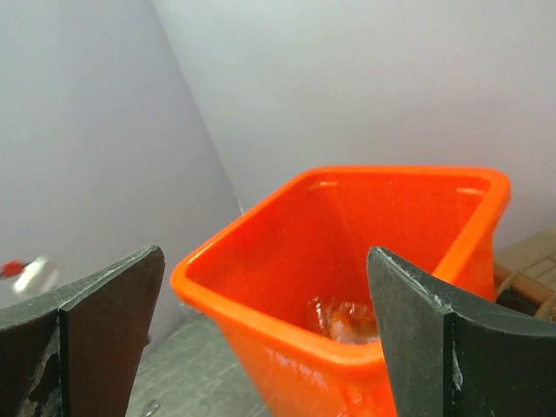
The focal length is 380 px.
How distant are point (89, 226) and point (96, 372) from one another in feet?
2.706

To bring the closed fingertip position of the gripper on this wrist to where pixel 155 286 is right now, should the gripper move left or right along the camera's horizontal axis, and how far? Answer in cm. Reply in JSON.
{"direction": "left", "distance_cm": 4.0}

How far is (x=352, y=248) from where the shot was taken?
0.606m

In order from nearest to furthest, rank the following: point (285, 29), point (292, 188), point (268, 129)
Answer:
point (292, 188) → point (285, 29) → point (268, 129)

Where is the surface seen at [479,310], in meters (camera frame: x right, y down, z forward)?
(0.044, 0.022, 0.081)

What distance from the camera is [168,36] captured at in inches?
37.30

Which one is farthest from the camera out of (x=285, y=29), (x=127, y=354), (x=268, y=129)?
(x=268, y=129)

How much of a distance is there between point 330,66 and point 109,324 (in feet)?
2.325

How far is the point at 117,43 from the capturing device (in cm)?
85.6

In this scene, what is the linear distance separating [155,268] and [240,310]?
213mm

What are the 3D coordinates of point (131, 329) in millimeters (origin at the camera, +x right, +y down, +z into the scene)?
(-46, 38, 118)

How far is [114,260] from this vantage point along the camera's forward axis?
0.876 meters

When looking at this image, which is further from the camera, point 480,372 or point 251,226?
point 251,226

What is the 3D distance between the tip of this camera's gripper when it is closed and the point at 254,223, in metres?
0.371

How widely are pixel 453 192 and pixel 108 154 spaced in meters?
0.728

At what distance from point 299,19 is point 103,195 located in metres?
0.563

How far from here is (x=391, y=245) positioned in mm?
551

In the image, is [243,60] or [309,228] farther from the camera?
[243,60]

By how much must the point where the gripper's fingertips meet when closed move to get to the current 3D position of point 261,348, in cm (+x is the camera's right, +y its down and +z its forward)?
(-1.2, 12.3, 23.0)

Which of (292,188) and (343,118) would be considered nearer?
(292,188)

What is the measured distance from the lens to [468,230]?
0.335m

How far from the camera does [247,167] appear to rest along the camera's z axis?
40.81 inches

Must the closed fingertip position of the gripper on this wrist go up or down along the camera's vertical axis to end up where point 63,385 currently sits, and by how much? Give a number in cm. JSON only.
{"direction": "down", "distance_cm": 2.0}

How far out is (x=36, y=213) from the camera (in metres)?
0.752

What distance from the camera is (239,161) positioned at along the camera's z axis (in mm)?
1045

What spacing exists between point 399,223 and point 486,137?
0.246 m

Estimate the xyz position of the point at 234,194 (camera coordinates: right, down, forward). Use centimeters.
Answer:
(-13.0, -4.3, 114.0)
